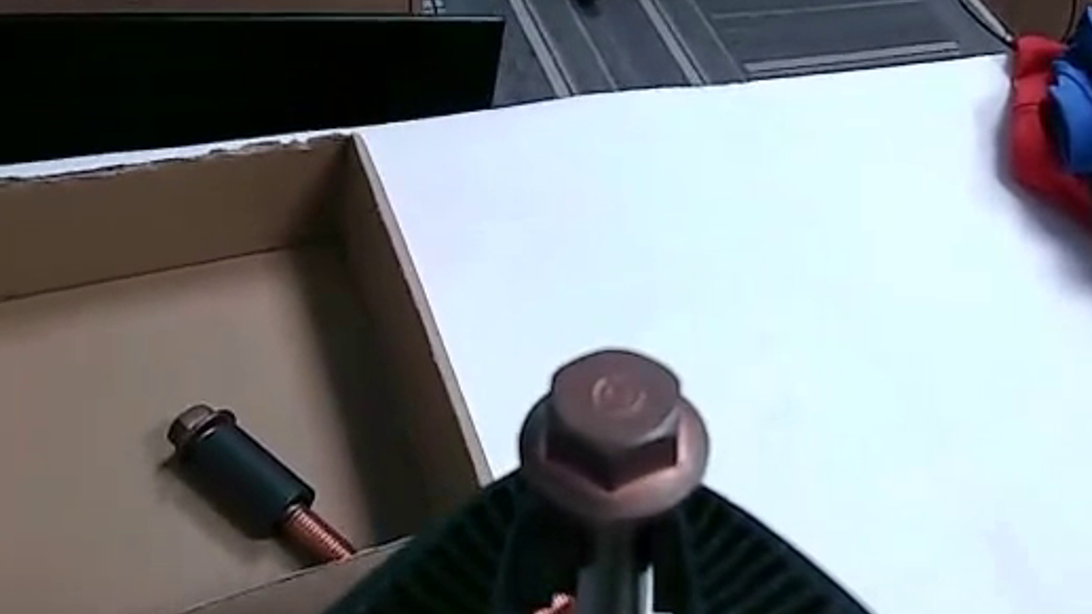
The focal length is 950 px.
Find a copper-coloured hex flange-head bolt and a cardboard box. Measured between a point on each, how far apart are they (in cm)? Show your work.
Copper-coloured hex flange-head bolt: pixel (265, 499), depth ~ 30.4 cm
Cardboard box: pixel (231, 279), depth ~ 37.0 cm
Gap across the image ~ 8.3 cm
Depth gap = 37.0 - 30.4 = 6.6 cm
Straight-line distance = sqrt(gap across the image**2 + depth gap**2) = sqrt(8.3**2 + 6.6**2) = 10.6 cm
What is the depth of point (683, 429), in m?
0.121
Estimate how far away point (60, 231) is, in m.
0.336
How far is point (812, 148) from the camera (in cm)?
47.5
